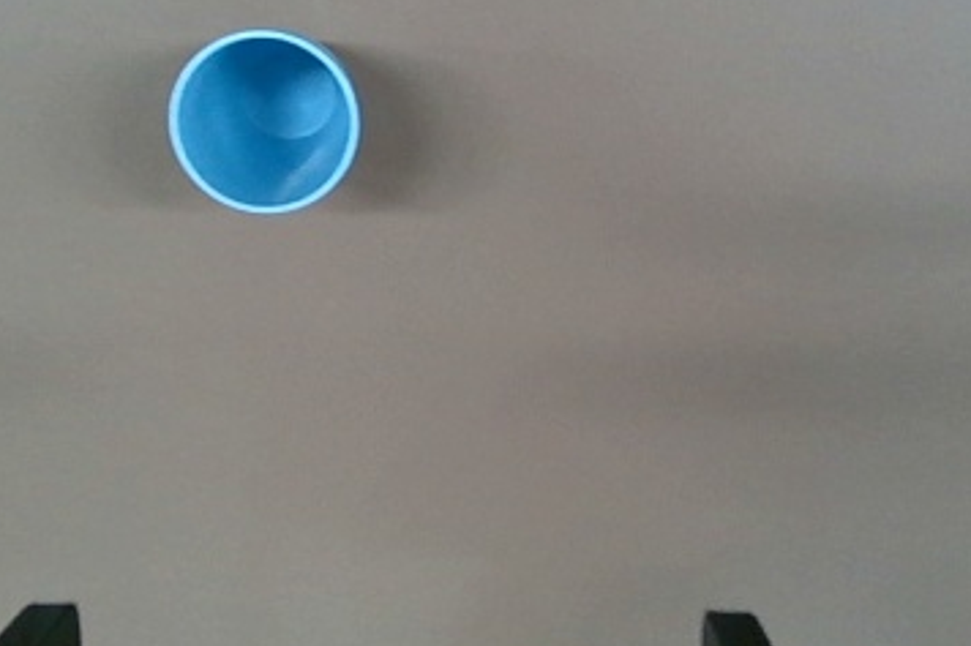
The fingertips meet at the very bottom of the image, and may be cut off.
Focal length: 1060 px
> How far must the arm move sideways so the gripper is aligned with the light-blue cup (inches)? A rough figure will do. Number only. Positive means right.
-4
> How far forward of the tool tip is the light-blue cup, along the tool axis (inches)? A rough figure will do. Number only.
16
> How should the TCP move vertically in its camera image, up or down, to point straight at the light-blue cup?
up
